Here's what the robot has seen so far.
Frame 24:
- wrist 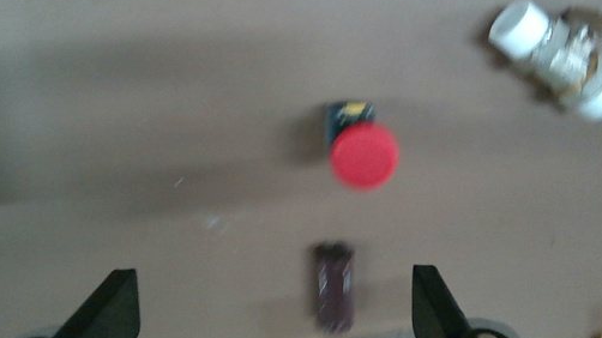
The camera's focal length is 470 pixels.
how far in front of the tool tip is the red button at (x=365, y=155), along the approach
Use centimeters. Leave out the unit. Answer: 10.4
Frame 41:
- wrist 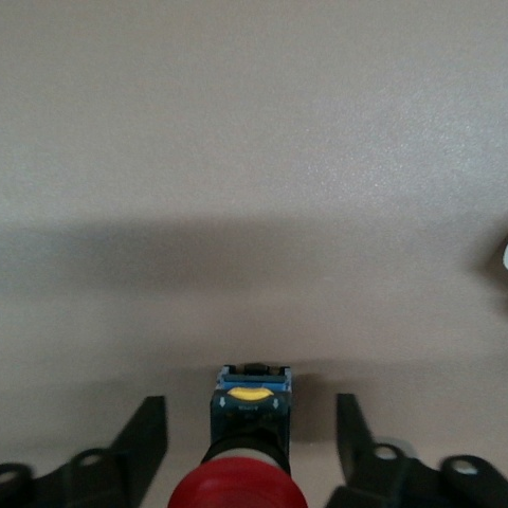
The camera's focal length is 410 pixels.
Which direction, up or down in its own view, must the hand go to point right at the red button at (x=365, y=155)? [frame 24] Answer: up
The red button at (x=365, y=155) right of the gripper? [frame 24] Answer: yes
